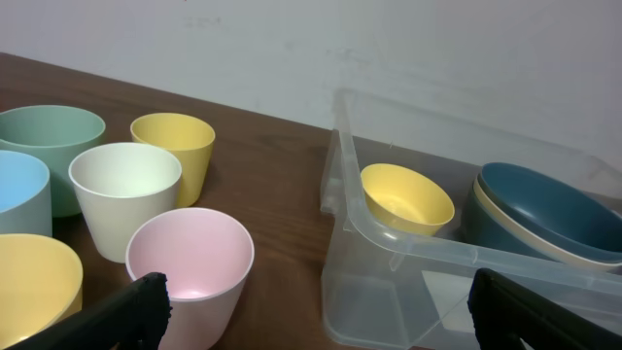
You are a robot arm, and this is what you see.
Q1. I need to line up with the pink cup. How far sideways? No need to be exact.
A1. left 92 mm

Q2. How far is it, along the gripper's heading, from the fingertips to the pink cup? No need to be exact.
A2. 119 mm

